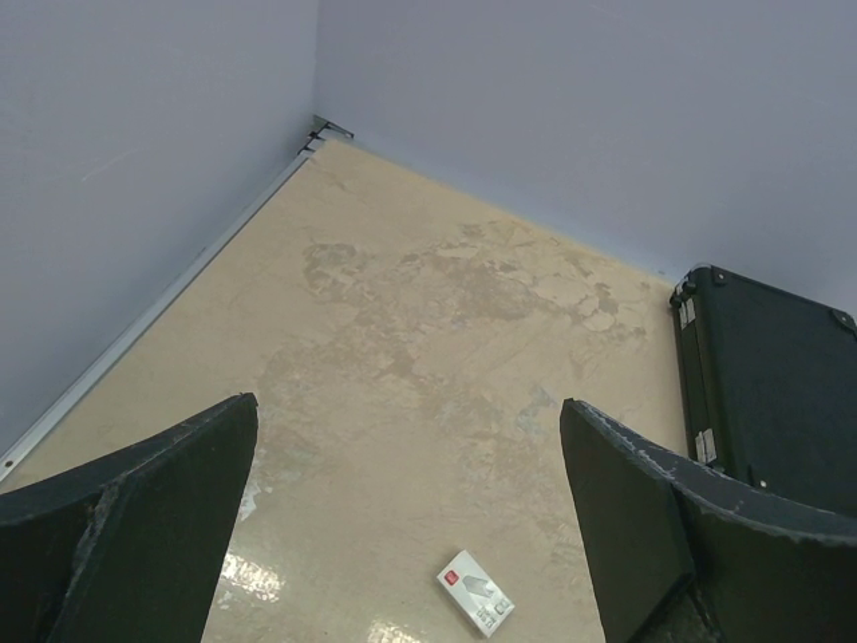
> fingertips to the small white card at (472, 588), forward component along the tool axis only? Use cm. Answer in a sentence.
The small white card at (472, 588) is 2.8 centimetres ahead.
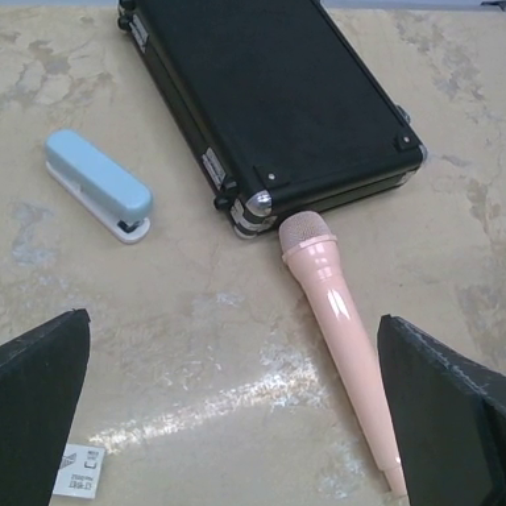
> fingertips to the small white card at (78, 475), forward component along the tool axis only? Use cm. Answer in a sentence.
The small white card at (78, 475) is 2.4 centimetres ahead.
